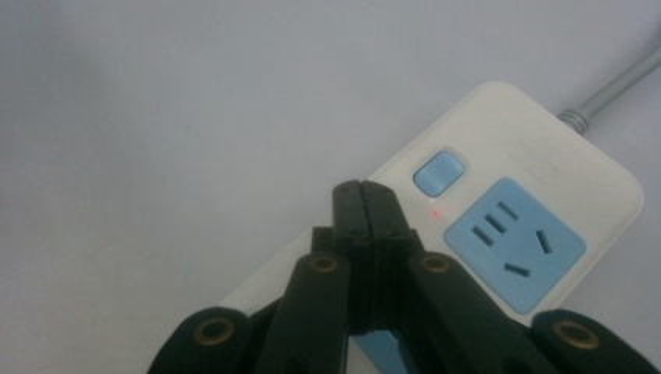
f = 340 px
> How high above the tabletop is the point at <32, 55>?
0.0in
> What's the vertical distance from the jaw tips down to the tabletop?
1.2in
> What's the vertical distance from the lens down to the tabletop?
5.5in
